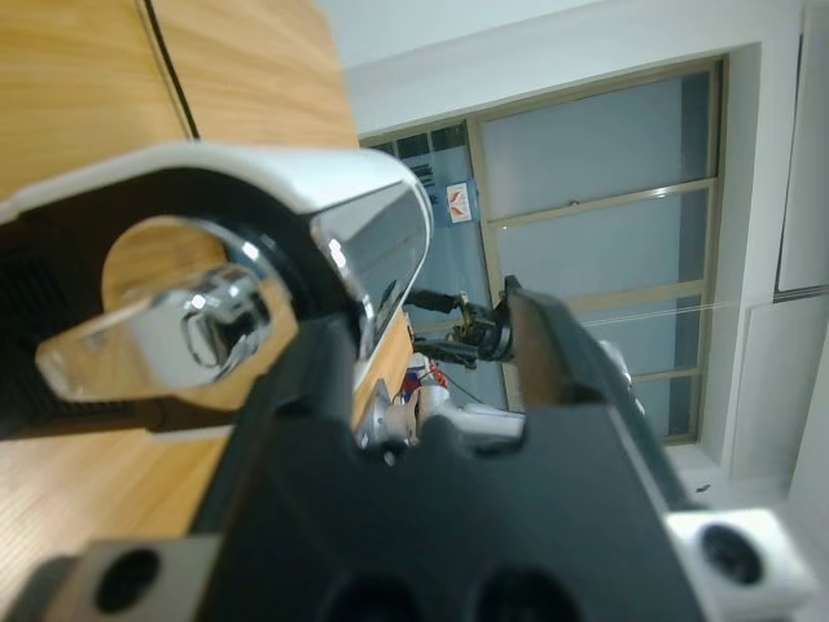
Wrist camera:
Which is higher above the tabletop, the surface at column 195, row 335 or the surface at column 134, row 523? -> surface at column 195, row 335
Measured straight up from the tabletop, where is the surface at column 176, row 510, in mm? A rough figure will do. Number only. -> 0
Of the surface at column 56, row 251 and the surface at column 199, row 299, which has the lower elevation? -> surface at column 56, row 251
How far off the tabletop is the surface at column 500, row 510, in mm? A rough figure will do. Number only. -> 251
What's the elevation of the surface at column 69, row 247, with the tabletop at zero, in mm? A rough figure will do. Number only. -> 119
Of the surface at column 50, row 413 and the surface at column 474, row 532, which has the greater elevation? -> surface at column 474, row 532
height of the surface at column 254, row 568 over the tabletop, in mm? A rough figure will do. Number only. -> 224
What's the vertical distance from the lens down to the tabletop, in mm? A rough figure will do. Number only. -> 254
